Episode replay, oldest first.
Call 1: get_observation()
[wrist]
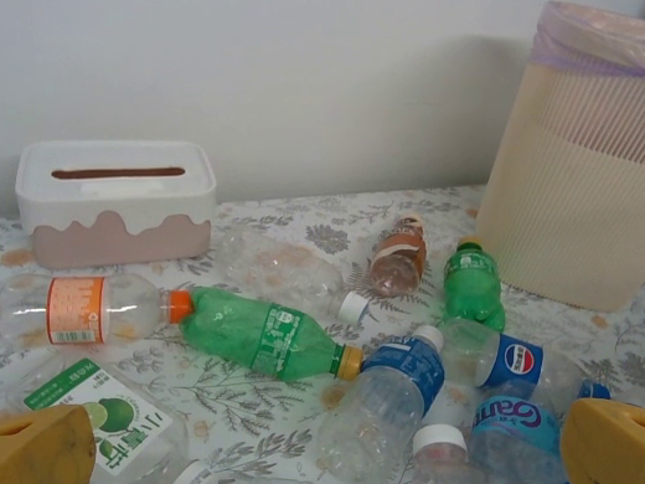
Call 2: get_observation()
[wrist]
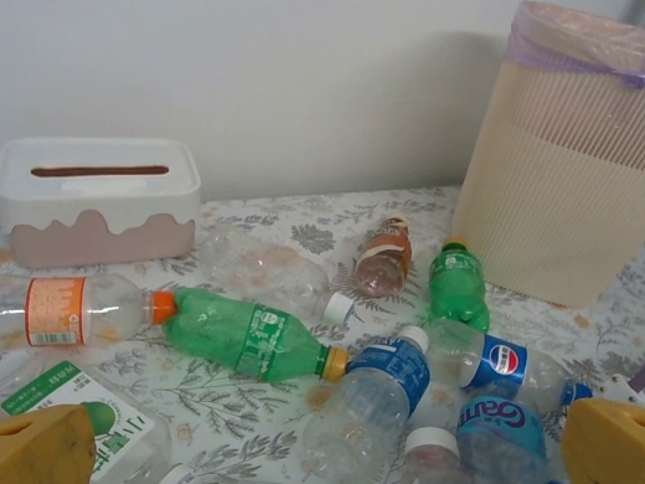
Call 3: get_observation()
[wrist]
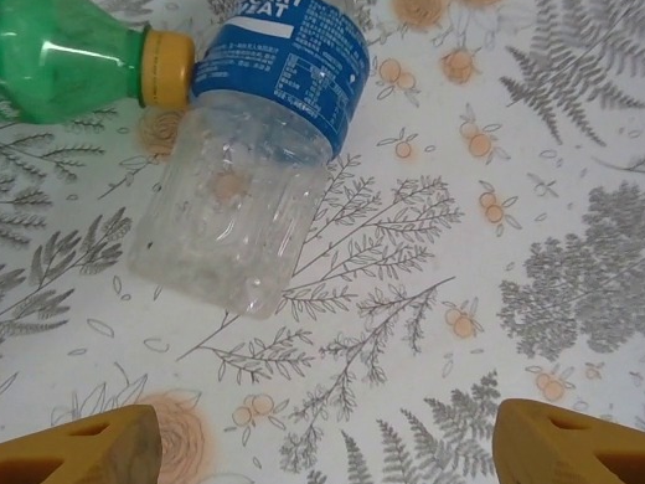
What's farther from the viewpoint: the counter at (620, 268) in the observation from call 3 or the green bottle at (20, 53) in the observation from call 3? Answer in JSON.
{"estimate": "counter"}
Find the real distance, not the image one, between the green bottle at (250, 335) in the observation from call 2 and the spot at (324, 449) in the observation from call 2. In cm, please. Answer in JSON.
{"estimate_cm": 10.8}
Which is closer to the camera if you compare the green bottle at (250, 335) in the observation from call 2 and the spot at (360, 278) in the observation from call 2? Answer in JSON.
{"estimate": "green bottle at (250, 335) in the observation from call 2"}
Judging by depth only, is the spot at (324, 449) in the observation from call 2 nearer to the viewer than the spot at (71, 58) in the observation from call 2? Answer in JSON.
{"estimate": true}
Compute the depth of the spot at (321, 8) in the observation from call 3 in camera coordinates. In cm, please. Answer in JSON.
{"estimate_cm": 18.1}
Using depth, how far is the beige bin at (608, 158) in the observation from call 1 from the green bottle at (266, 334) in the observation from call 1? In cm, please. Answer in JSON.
{"estimate_cm": 38.1}
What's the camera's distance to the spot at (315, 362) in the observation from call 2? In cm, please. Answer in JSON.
{"estimate_cm": 42.1}
